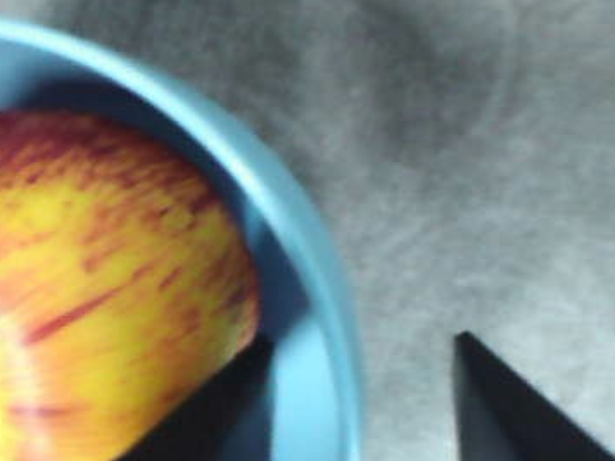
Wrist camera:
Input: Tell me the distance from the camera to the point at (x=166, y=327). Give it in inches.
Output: From the lens, the point at (x=166, y=327) is about 4.5 in away.
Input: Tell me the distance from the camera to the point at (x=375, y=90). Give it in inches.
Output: From the lens, the point at (x=375, y=90) is about 6.0 in away.
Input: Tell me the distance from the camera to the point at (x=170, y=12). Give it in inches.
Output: From the lens, the point at (x=170, y=12) is about 6.3 in away.
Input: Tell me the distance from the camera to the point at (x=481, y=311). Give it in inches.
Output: From the lens, the point at (x=481, y=311) is about 6.2 in away.
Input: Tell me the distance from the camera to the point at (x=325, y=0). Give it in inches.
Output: From the lens, the point at (x=325, y=0) is about 6.0 in away.
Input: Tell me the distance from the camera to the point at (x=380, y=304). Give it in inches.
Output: From the lens, the point at (x=380, y=304) is about 6.4 in away.
